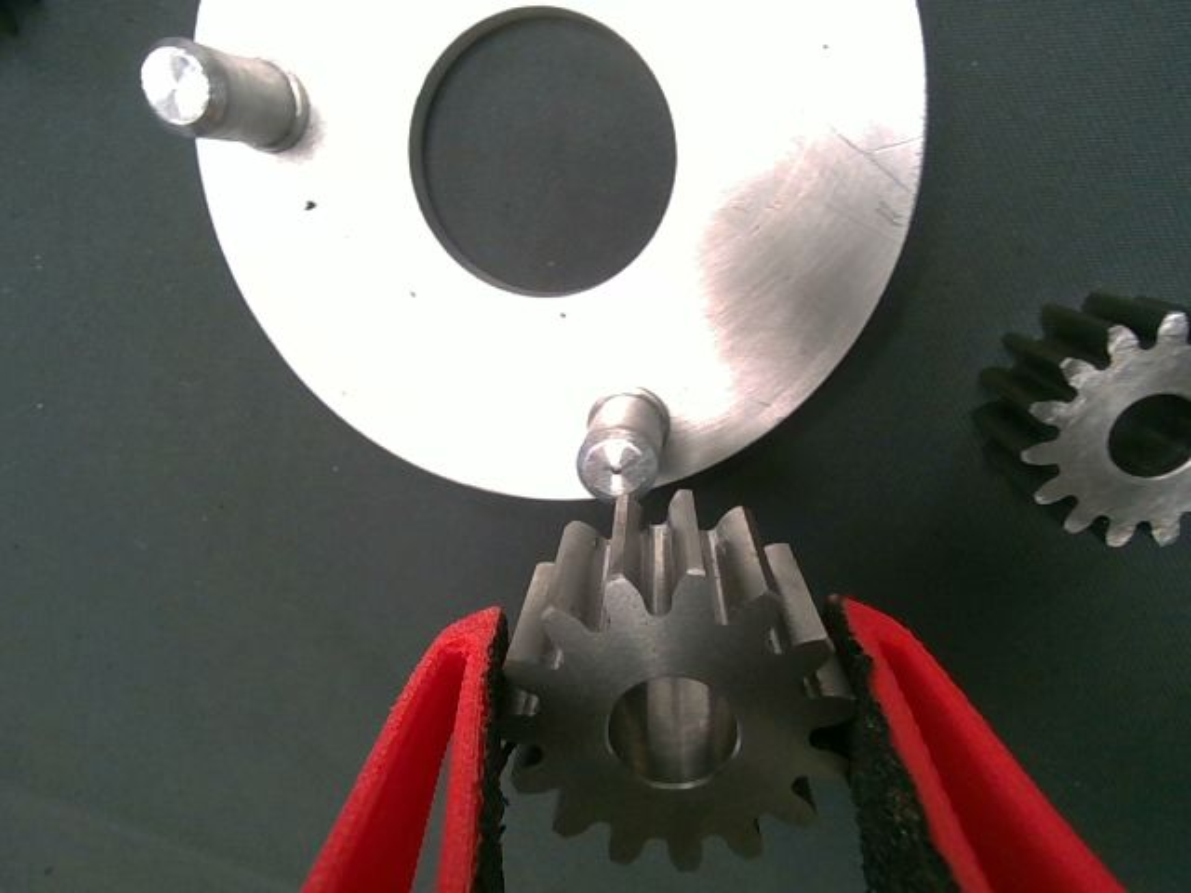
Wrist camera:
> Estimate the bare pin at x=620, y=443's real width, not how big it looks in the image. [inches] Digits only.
0.5
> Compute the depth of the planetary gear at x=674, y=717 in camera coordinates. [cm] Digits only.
9.3
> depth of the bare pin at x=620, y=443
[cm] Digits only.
12.2
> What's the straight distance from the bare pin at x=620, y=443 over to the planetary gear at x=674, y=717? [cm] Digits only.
4.7
